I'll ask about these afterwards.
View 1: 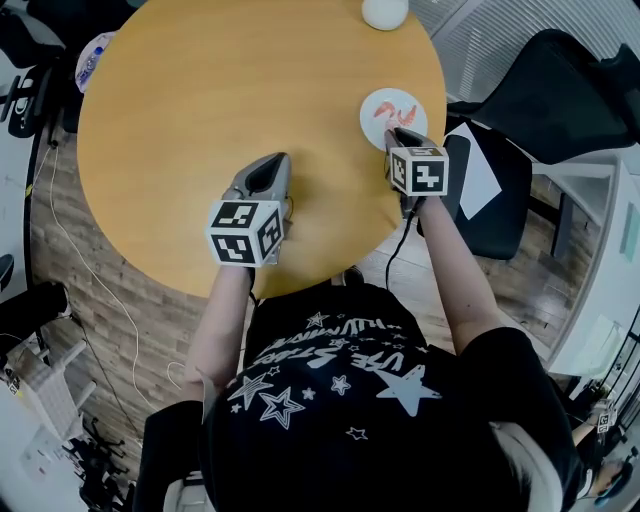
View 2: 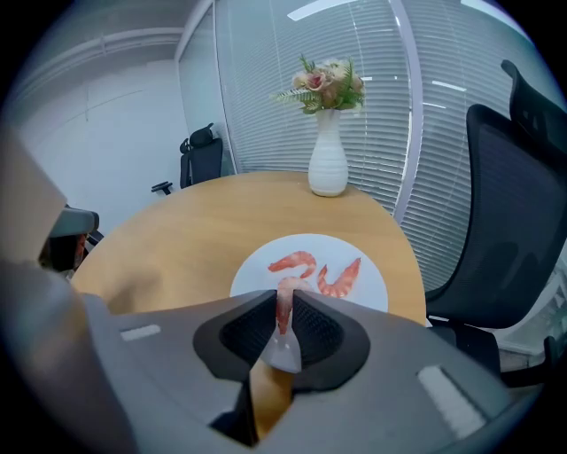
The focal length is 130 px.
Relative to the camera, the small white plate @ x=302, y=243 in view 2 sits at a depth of 6.7 in.
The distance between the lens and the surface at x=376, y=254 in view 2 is 6.0 in.
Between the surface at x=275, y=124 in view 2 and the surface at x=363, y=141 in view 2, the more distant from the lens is the surface at x=275, y=124 in view 2.
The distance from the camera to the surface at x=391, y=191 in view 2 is 16.0 in.
